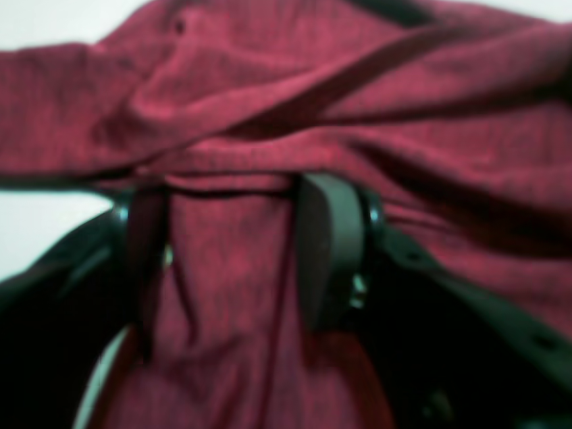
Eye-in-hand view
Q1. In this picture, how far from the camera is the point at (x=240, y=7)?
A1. 14.1 centimetres

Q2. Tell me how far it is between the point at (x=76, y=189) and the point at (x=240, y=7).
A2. 9.2 centimetres

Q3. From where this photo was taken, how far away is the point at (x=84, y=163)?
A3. 11.5 centimetres

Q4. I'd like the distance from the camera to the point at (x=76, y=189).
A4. 11.6 centimetres

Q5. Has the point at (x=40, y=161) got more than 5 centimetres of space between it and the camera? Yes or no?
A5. yes

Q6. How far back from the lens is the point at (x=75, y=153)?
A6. 11.6 centimetres

